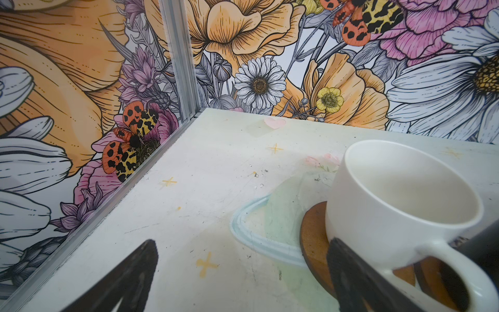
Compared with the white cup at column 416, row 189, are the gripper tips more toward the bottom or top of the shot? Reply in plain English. The gripper tips are closer to the bottom edge than the white cup at column 416, row 189.
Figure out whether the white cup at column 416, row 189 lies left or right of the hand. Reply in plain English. The white cup at column 416, row 189 is positioned to the gripper's right.
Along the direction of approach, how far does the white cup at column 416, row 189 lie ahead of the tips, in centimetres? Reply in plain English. Along where the gripper points, the separation between its tips and the white cup at column 416, row 189 is 5.7 cm.
